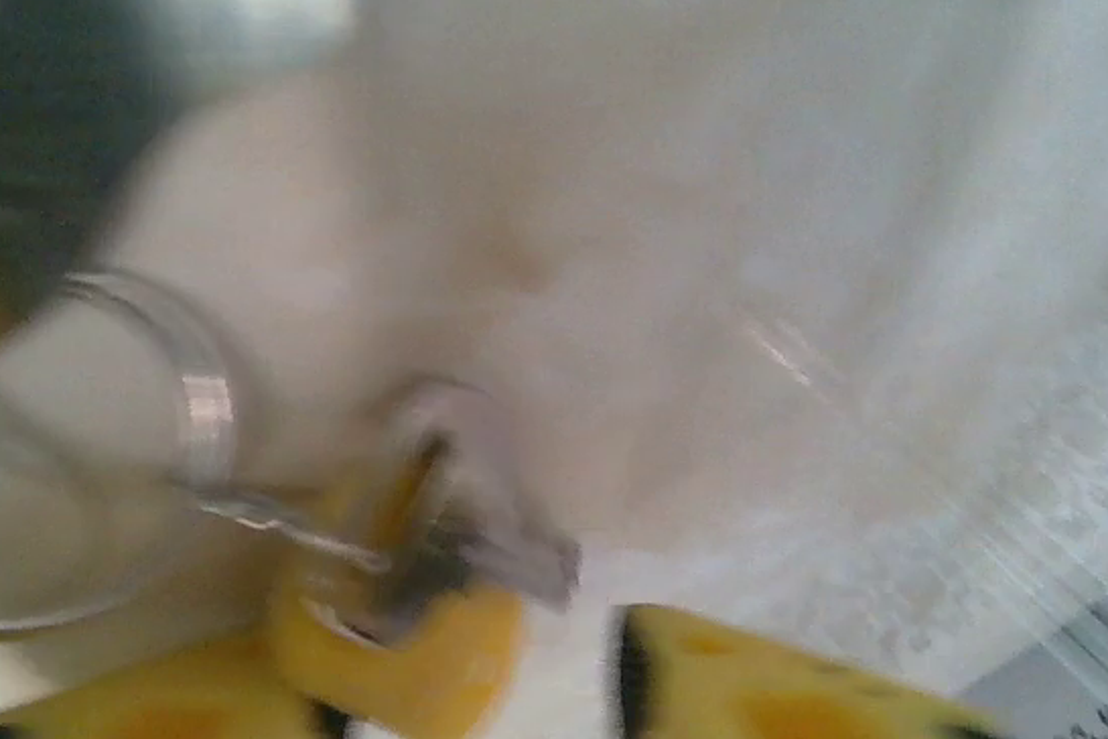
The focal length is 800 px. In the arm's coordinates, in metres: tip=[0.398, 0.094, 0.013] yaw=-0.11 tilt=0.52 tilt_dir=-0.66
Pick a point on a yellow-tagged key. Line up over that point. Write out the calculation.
Yellow-tagged key: at (408, 644)
Going straight down, the gripper lands at: (457, 596)
Error right in the image ≈ -0.011 m
Error up in the image ≈ 0.020 m (measured in the arm's xy plane; from this camera angle, the point appears below the landing spot)
Image right, in the arm's axes = (cos(yaw), sin(yaw)) = (cos(-0.11), sin(-0.11)) = (0.994, -0.110)
Image up, in the arm's axes = (-sin(yaw), cos(yaw)) = (0.110, 0.994)
Move = error right × image right + error up × image up = -0.011 × (0.994, -0.110) + 0.020 × (0.110, 0.994) = (-0.009, 0.021) m
Target = tip + move = (0.398, 0.094) + (-0.009, 0.021) = (0.389, 0.115) m
Length of the move = √((-0.009)² + 0.021²) = 0.023 m
Lined up to begin with (within 0.02 m)? 0.023 ≥ 0.02, so no
